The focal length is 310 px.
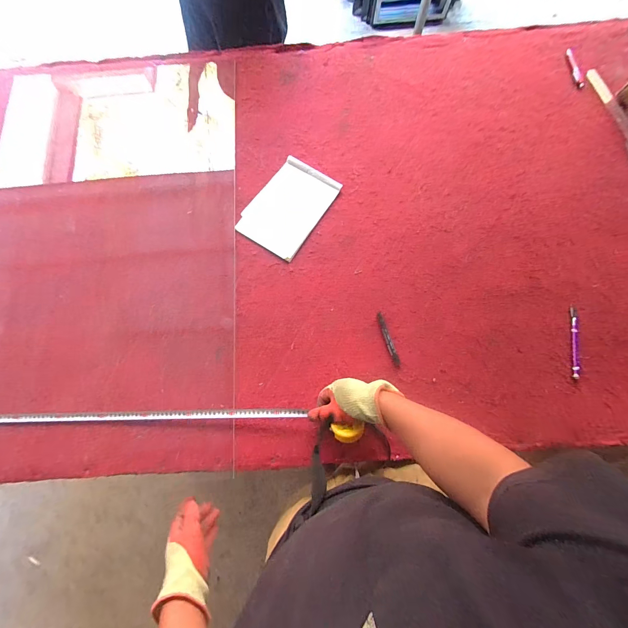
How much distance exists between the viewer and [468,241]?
2.621 ft

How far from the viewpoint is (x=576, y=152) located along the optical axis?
2.888 feet

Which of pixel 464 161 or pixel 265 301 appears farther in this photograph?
pixel 464 161

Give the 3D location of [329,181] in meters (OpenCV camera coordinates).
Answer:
(0.041, -0.360, 0.841)

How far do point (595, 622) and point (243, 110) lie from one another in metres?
1.149

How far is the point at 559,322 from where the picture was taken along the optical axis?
0.735 meters

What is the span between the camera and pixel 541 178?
0.847 meters

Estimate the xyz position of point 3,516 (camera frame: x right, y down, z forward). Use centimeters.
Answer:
(-138.5, 90.1, 137.6)

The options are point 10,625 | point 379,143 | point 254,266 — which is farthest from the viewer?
point 10,625

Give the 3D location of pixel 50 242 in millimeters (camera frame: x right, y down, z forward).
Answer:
(-700, -189, 820)

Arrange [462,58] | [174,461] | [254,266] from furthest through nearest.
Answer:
[462,58], [254,266], [174,461]

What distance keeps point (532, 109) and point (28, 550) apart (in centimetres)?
248.9

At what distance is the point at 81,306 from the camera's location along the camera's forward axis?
0.761 meters

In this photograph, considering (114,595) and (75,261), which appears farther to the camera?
(114,595)

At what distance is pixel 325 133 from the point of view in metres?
0.899

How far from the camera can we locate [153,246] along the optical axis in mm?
800

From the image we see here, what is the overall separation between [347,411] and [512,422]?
390mm

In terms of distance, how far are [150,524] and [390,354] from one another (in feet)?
4.730

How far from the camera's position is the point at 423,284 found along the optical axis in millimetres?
767

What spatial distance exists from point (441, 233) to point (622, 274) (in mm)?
450

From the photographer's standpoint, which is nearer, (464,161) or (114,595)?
(464,161)

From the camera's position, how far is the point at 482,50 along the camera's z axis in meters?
1.001

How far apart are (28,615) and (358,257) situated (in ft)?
6.594
